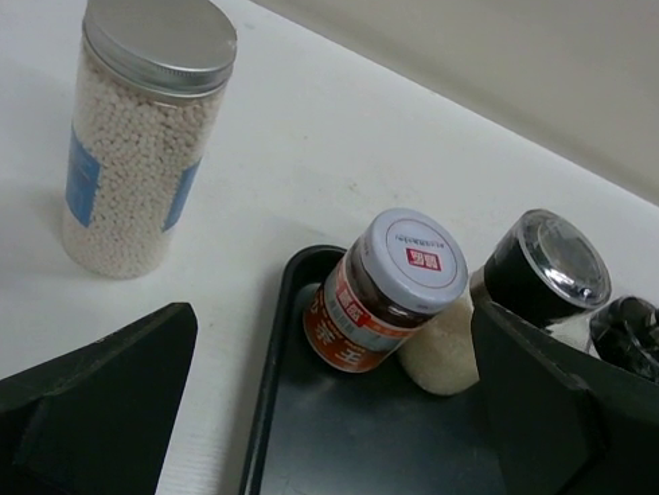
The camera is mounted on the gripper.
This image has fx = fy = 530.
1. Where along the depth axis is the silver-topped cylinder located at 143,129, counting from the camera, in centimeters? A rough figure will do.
I'd say 22 centimeters.
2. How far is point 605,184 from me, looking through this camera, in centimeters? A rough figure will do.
It's 67 centimeters away.
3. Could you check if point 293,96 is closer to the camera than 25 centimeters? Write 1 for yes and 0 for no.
0
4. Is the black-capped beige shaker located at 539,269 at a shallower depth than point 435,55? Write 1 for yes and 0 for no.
1
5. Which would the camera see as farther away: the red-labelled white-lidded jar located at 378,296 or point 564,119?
Point 564,119 lies farther out.
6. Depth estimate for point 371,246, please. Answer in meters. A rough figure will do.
That's 0.27 meters.
